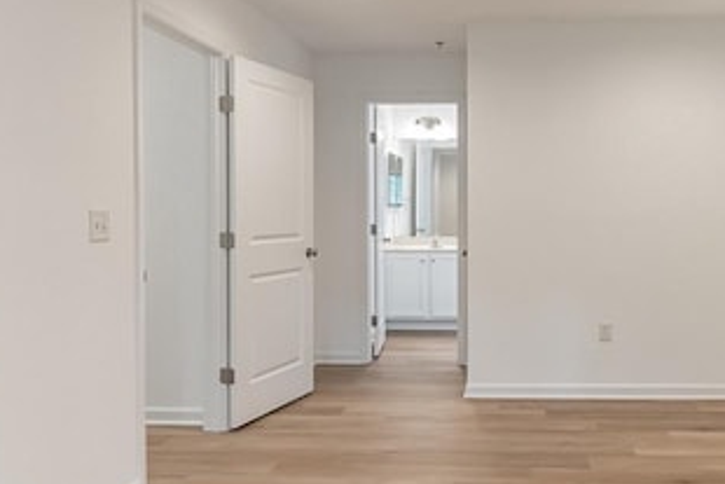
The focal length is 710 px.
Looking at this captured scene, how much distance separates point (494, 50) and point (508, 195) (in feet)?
3.00

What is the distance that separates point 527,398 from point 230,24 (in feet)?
9.20

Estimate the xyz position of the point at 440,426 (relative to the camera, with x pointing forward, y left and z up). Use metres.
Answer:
(3.97, -0.45, -1.02)

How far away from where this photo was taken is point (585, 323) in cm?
434

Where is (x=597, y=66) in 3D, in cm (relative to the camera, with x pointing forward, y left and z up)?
(424, -147, 110)

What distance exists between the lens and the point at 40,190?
2.54 m

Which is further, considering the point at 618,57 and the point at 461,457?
the point at 618,57

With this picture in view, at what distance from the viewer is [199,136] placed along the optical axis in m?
4.05

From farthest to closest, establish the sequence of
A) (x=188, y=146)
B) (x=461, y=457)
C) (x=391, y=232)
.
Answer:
1. (x=391, y=232)
2. (x=188, y=146)
3. (x=461, y=457)

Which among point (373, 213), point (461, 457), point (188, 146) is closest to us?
point (461, 457)

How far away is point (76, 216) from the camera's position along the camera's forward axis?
2729 mm

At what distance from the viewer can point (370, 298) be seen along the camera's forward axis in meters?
5.85

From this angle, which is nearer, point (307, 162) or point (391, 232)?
point (307, 162)

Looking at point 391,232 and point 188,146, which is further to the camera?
point 391,232

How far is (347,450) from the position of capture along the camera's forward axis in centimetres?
365

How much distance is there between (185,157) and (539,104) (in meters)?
2.09

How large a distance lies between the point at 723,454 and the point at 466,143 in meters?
2.54

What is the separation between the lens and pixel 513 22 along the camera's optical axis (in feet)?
14.2

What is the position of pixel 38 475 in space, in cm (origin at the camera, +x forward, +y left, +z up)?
(255, 101, -75)

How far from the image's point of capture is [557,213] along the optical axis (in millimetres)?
4340

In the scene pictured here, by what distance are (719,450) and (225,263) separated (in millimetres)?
2723

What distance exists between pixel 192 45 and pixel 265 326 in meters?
1.59

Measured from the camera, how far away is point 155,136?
4140 mm
